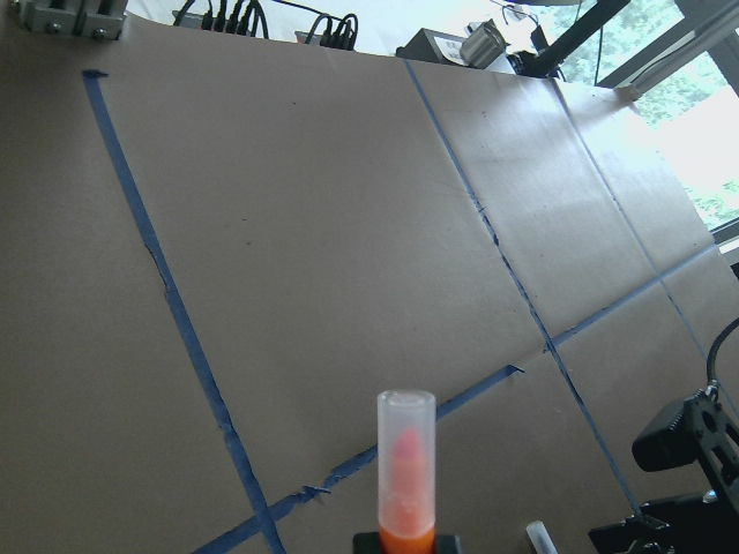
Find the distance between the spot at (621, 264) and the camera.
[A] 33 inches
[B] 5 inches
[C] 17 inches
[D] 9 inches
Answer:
[A] 33 inches
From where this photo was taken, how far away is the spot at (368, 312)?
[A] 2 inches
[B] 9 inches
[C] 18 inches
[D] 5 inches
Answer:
[C] 18 inches
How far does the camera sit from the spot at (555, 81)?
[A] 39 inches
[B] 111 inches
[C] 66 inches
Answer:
[A] 39 inches
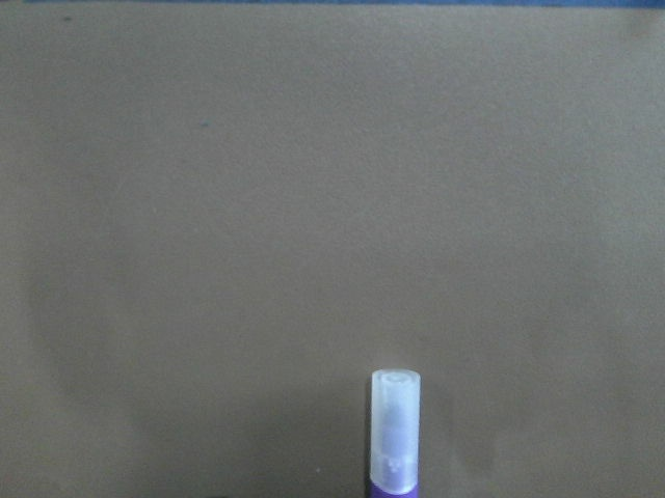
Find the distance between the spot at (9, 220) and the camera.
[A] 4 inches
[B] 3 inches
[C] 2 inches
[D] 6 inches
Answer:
[D] 6 inches
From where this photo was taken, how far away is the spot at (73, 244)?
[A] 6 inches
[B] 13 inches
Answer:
[A] 6 inches
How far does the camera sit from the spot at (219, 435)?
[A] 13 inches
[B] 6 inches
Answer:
[B] 6 inches
